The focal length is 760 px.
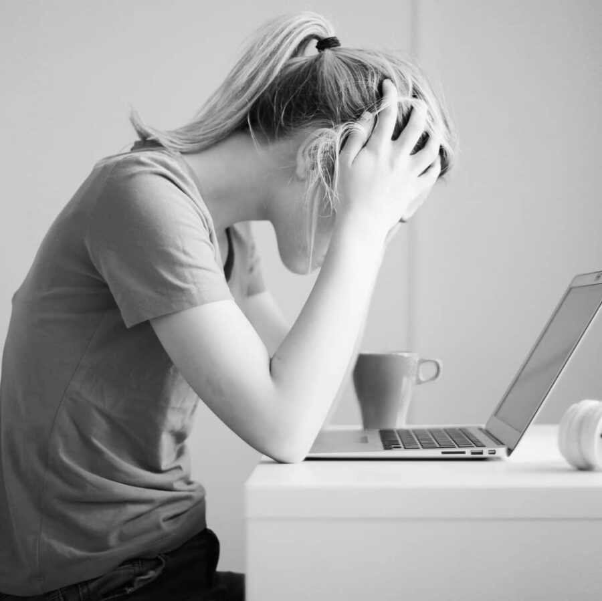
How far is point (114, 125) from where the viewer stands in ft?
6.11

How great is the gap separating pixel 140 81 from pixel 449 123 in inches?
45.1

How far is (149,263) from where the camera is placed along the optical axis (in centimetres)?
73

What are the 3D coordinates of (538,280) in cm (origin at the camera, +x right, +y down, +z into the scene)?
(57, -5, 184)

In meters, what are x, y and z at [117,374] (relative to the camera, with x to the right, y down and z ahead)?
(-0.19, 0.08, 0.81)

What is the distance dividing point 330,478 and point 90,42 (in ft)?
5.06

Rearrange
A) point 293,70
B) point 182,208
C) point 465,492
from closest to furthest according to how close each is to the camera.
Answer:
point 465,492 < point 182,208 < point 293,70

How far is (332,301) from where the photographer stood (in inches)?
29.5

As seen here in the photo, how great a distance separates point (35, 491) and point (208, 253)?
31 centimetres

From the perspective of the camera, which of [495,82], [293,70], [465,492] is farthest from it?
[495,82]

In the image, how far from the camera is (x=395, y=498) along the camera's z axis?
0.59 metres

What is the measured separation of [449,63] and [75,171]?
0.94 metres

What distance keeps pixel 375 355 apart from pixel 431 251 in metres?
0.88

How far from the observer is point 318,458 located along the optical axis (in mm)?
761

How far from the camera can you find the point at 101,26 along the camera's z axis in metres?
1.86

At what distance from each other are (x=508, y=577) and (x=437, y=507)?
75 millimetres

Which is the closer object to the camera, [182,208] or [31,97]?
[182,208]

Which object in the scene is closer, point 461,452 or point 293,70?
point 461,452

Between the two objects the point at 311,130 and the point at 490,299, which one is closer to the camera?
the point at 311,130

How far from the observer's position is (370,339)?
1852 mm

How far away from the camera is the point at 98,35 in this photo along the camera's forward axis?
73.2 inches

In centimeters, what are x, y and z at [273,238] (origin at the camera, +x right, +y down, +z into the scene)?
(-7, -15, 188)

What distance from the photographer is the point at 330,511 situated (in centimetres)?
59
